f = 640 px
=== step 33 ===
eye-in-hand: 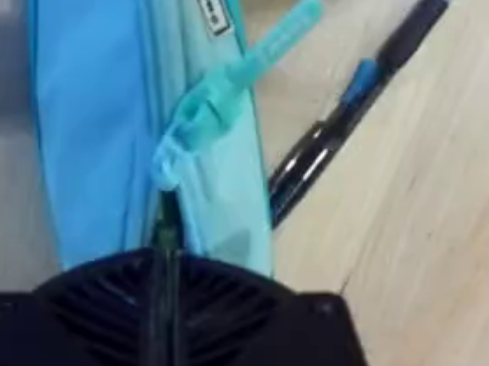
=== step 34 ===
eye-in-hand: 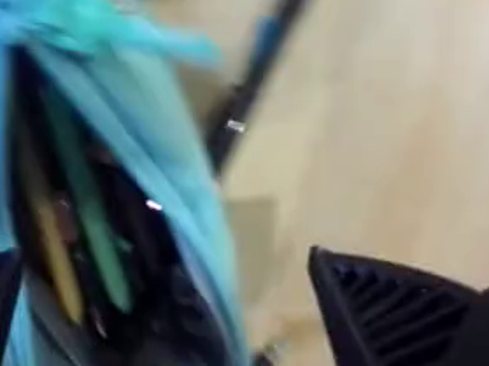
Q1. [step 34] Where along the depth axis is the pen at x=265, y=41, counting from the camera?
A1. Roughly 31.1 centimetres

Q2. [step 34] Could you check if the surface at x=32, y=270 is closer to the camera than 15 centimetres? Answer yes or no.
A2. No

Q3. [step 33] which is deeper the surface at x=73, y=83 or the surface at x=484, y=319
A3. The surface at x=484, y=319

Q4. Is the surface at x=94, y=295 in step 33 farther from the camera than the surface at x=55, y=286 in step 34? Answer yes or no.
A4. No

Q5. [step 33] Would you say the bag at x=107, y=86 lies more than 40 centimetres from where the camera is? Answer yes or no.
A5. No

